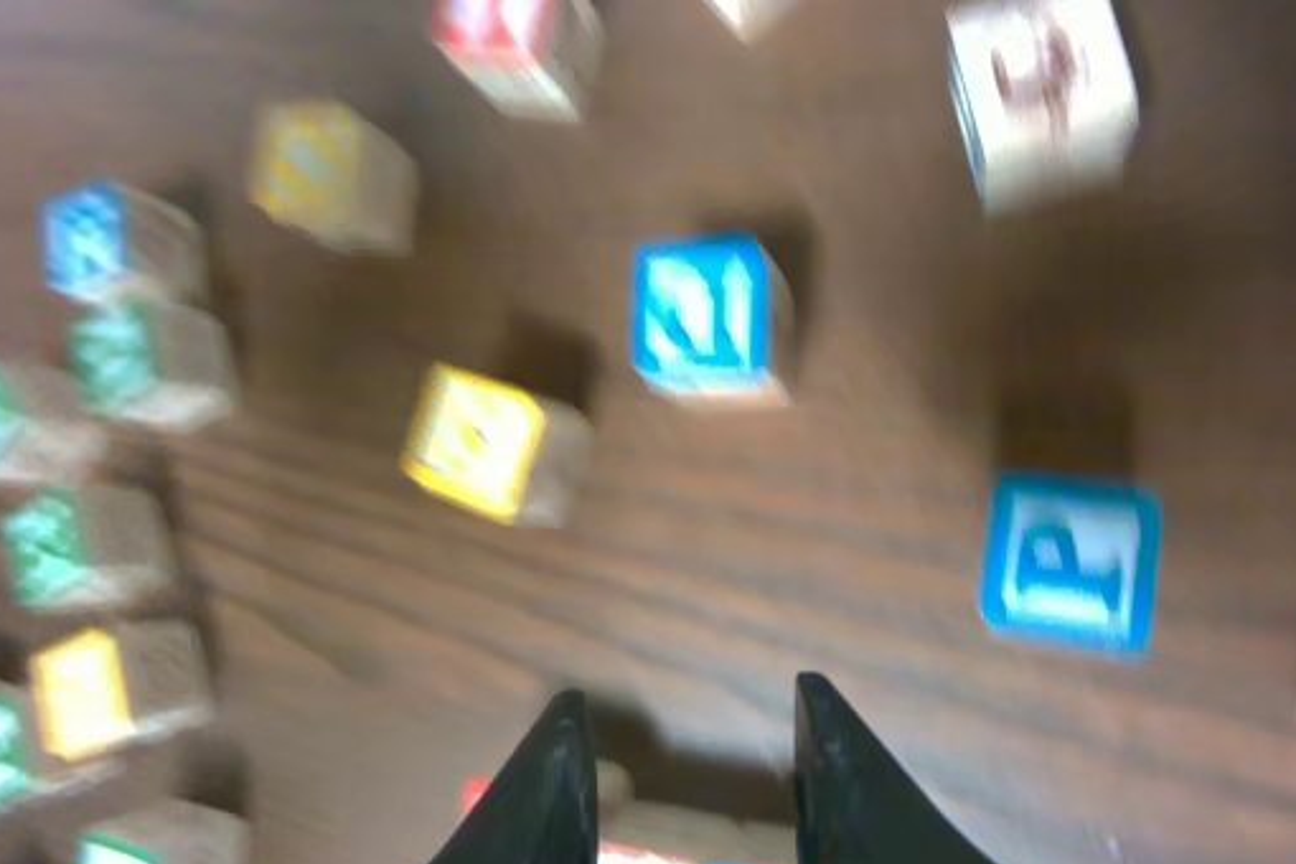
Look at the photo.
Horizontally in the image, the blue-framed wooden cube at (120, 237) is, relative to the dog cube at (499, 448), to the left.
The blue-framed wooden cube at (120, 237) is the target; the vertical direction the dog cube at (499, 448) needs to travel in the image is up.
